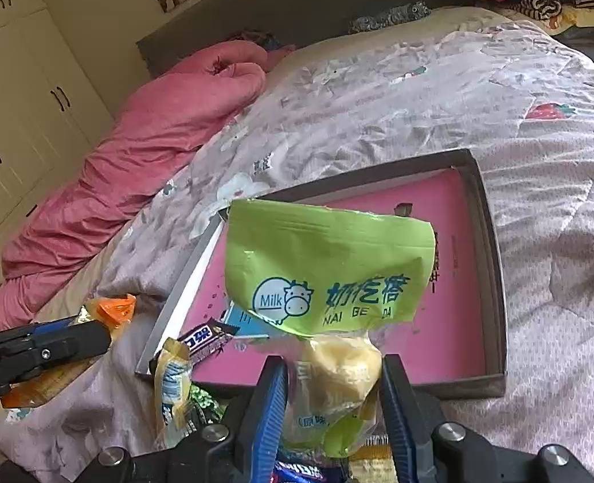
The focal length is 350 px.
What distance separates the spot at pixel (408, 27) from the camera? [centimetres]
125.3 cm
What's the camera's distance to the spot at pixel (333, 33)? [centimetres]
173.8 cm
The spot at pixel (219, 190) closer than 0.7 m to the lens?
Yes
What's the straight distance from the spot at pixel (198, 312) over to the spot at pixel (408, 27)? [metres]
1.457 m
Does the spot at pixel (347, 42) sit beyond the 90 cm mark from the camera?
Yes
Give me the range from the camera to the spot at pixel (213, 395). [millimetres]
237 mm
